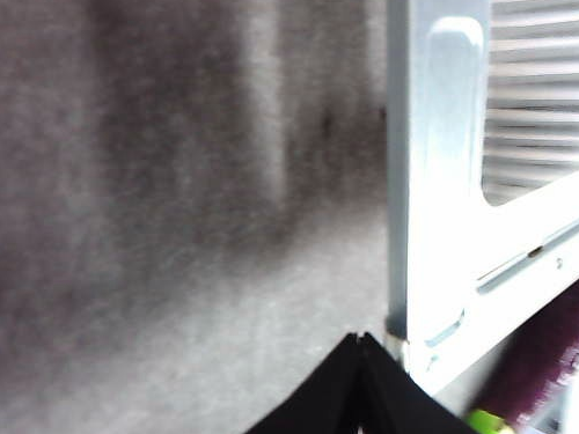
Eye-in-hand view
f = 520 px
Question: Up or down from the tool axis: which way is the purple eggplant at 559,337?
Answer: Down.

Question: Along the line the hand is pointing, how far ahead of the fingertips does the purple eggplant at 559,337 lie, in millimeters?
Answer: Roughly 144 mm.

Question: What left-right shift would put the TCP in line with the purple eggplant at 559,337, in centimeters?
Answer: Right 10.8 cm.

